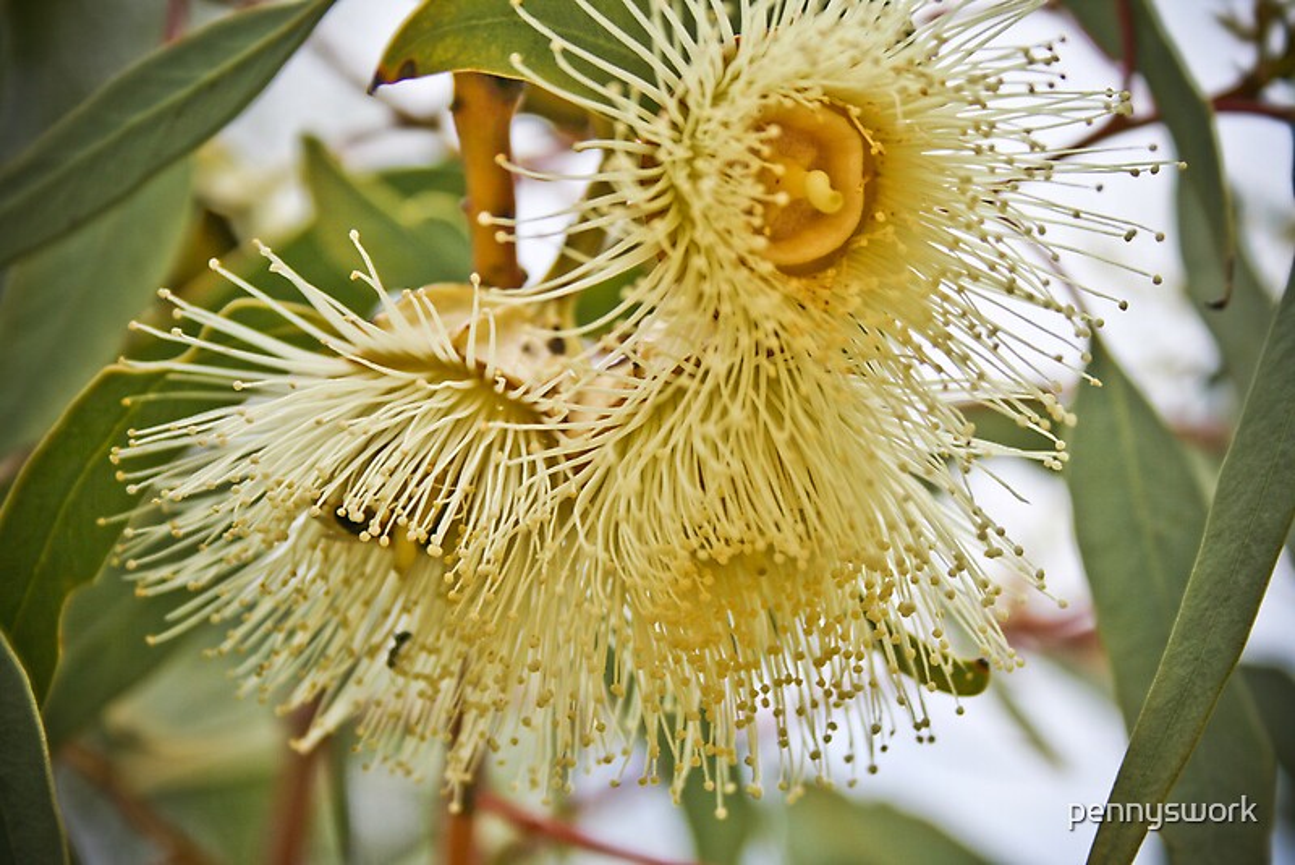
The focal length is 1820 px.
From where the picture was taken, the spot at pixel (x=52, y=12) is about 14.2 centimetres away.
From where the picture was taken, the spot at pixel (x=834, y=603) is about 10.9 centimetres away.
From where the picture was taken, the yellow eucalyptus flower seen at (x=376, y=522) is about 10.5 centimetres away.
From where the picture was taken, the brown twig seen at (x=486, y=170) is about 11.0 centimetres away.
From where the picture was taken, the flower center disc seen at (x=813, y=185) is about 10.6 centimetres away.
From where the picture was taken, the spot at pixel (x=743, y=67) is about 10.6 centimetres away.
